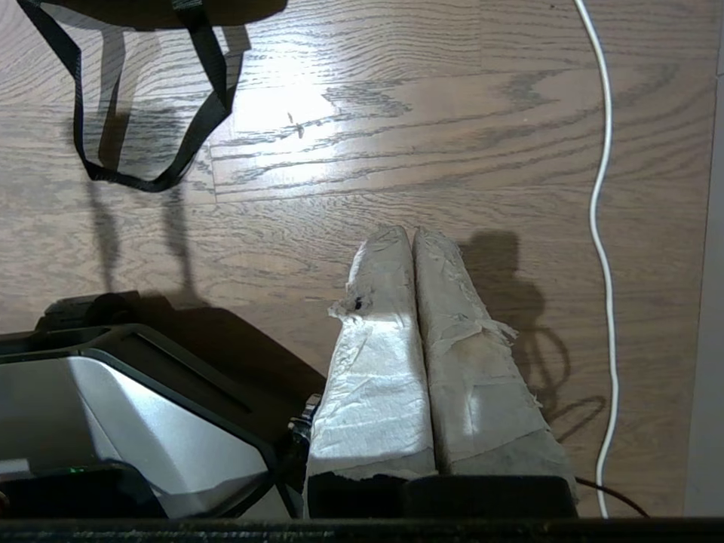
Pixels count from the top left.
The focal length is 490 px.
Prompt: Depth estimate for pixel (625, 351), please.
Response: 62.4 centimeters

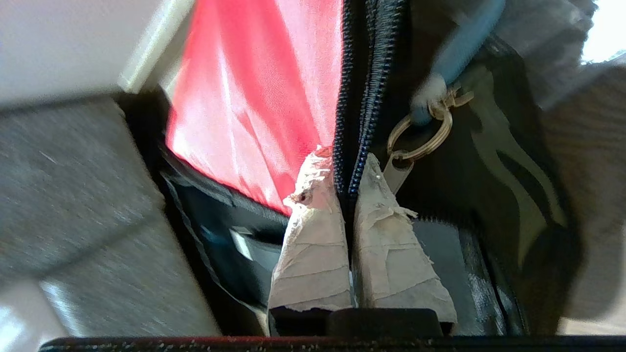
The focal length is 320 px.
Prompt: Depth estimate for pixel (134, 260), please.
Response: 58.3 centimeters

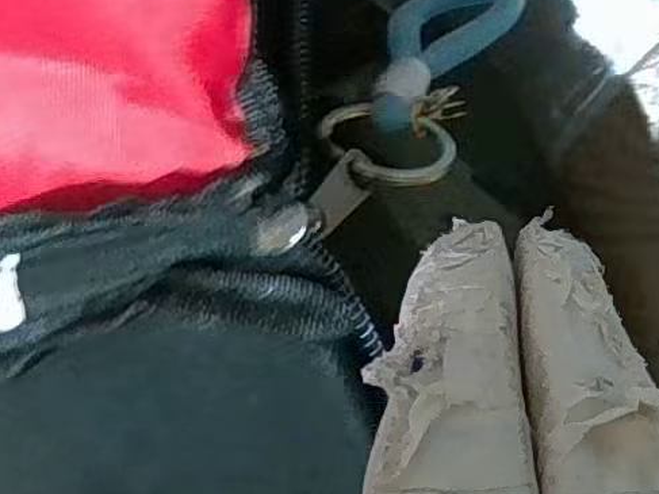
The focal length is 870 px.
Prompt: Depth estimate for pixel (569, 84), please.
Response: 28.7 centimeters

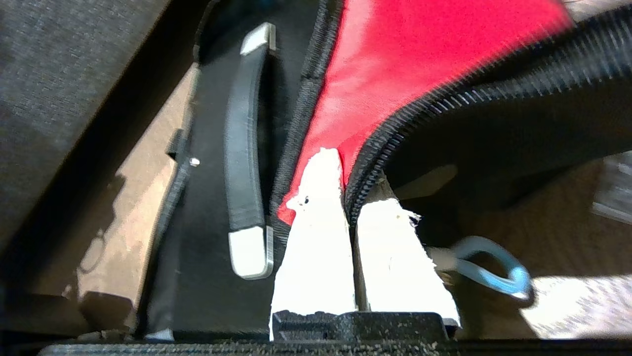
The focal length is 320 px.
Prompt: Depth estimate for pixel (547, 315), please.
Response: 21.4 centimeters

